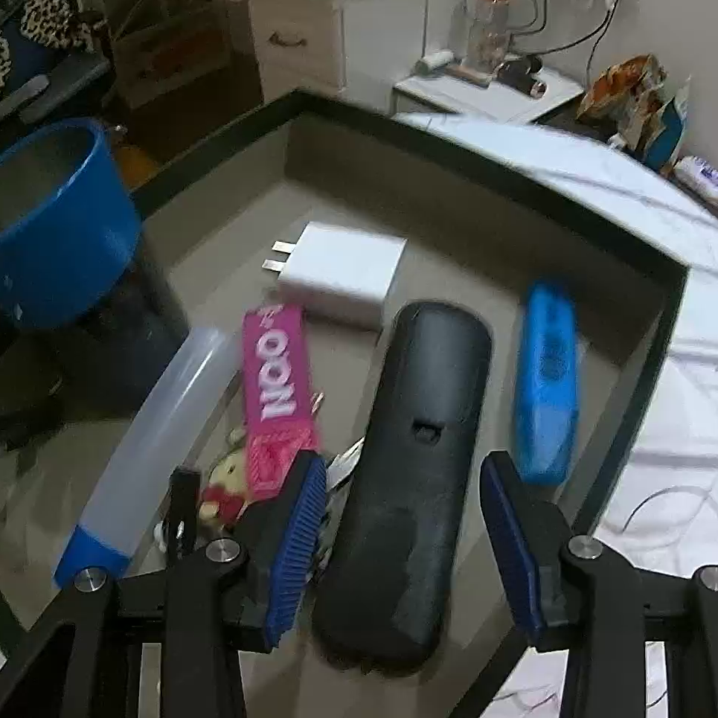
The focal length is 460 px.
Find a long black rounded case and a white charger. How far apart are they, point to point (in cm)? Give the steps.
Long black rounded case: at (385, 582), depth ≈ 14.1 cm
White charger: at (335, 271), depth ≈ 20.0 cm
Difference in the image plane ≈ 11.6 cm
Depth difference = 20.0 - 14.1 = 5.9 cm
Total distance = sqrt(difference in the image plane^2 + depth difference^2) = sqrt(11.6^2 + 5.9^2) = 13.0 cm
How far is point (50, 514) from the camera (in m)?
0.15
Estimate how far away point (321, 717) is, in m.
0.12
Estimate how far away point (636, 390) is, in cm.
15.6
